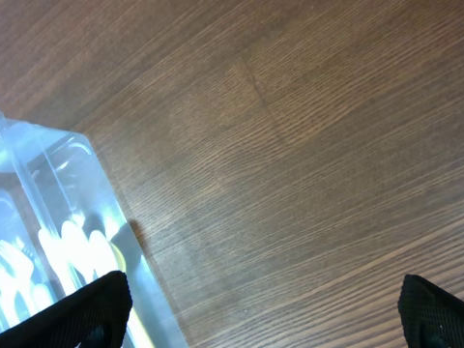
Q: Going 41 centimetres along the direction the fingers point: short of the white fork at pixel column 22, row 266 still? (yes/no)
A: no
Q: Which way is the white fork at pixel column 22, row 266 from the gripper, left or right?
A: left
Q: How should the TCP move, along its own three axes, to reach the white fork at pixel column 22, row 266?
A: 28.9 centimetres to the left; 18.4 centimetres down; 21.7 centimetres forward
